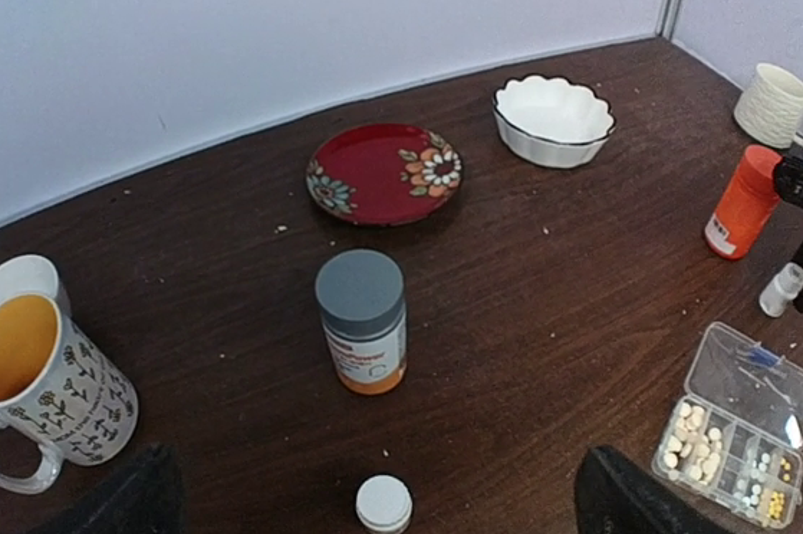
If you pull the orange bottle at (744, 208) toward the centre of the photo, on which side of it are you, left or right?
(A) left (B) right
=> A
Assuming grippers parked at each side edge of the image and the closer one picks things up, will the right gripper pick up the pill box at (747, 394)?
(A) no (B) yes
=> B
